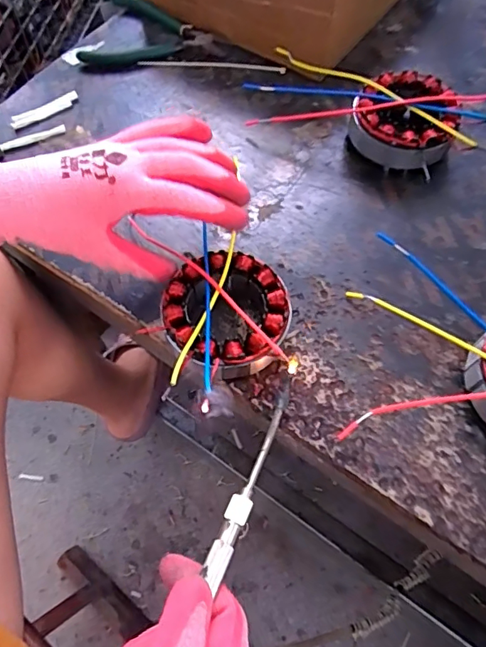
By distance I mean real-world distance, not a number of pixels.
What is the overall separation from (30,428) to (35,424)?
11mm

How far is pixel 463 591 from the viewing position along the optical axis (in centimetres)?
76.2

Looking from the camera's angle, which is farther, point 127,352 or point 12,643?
point 127,352

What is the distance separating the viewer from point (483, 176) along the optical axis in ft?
1.420

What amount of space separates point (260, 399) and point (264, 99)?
297 mm

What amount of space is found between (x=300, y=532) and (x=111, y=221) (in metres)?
0.671

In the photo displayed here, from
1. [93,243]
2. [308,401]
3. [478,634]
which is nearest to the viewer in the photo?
[93,243]

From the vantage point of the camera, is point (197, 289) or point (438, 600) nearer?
point (197, 289)

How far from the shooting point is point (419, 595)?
2.071 feet

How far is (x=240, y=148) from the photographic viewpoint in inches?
17.26

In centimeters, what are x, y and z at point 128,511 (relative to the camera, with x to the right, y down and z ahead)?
(-19.8, 32.6, 82.2)

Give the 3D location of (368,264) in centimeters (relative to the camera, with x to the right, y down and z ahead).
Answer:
(9.7, -4.6, 38.6)

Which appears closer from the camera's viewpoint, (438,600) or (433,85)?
(433,85)

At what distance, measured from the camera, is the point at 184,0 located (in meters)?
0.485

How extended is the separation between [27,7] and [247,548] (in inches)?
47.07

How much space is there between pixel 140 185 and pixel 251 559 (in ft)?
2.260

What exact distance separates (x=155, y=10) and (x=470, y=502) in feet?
1.772

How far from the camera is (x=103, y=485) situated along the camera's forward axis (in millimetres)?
840

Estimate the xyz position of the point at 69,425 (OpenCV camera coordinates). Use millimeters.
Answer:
(-329, 194, 893)

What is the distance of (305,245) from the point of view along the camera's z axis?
393 millimetres

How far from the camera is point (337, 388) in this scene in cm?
33.8

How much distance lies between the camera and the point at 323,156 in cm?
43.7

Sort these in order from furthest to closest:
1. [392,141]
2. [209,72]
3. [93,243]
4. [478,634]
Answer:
1. [478,634]
2. [209,72]
3. [392,141]
4. [93,243]
